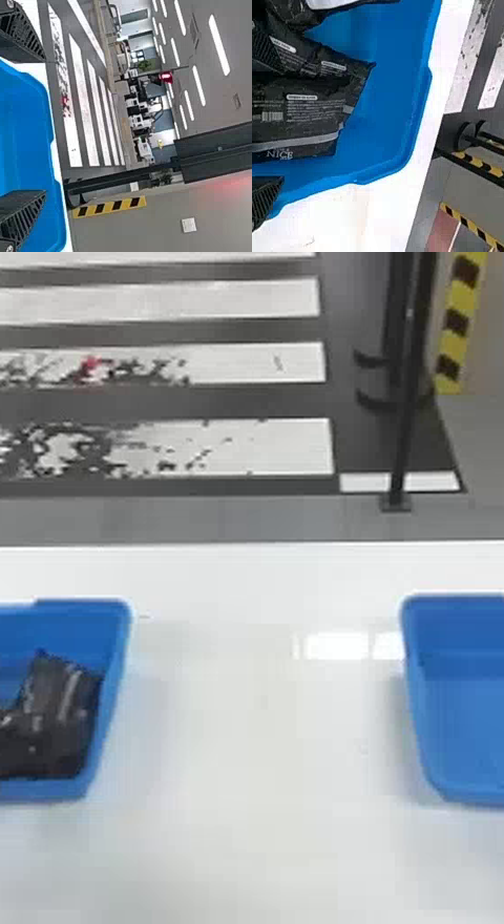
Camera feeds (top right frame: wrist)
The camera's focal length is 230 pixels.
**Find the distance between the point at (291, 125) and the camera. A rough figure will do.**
17 centimeters

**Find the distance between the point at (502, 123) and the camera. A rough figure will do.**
309 centimeters

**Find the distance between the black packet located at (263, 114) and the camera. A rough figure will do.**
16 centimeters

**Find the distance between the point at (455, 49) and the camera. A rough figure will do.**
39 centimeters

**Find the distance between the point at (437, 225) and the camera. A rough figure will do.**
286 centimeters

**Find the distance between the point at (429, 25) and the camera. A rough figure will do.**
23 centimeters

